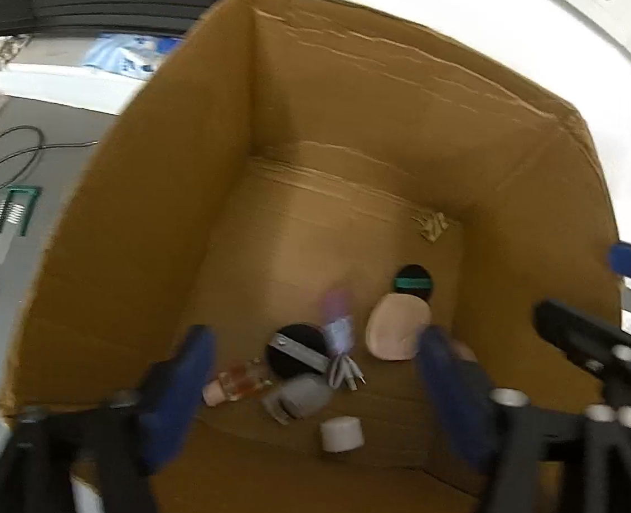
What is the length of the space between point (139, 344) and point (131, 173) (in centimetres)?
12.0

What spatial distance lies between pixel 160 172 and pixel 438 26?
0.678 ft

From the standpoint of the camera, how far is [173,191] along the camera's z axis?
206 mm

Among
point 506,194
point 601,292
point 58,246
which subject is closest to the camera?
point 58,246

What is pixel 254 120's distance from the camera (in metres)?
0.31

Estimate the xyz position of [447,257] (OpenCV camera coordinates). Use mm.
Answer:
(140, 2, 349)

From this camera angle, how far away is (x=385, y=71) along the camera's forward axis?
228mm

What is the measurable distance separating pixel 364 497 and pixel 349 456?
101 millimetres

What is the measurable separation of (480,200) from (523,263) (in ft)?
0.35

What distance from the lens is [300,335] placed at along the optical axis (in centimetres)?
29.5

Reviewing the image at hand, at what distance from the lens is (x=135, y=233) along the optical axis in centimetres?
17.1

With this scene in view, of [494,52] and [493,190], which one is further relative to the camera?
[493,190]

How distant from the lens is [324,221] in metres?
0.34

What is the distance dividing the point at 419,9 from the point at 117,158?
207 mm

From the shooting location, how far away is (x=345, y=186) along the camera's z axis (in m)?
0.36

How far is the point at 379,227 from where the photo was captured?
1.142ft

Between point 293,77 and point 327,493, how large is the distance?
11.91 inches

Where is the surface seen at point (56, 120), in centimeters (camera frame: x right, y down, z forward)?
(-36.9, -18.7, 35.8)

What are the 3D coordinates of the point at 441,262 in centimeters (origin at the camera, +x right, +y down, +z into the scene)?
(13.2, 0.8, 34.6)

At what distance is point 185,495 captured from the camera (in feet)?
0.38

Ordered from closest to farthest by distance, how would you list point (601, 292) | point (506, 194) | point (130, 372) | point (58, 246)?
point (58, 246) → point (601, 292) → point (130, 372) → point (506, 194)
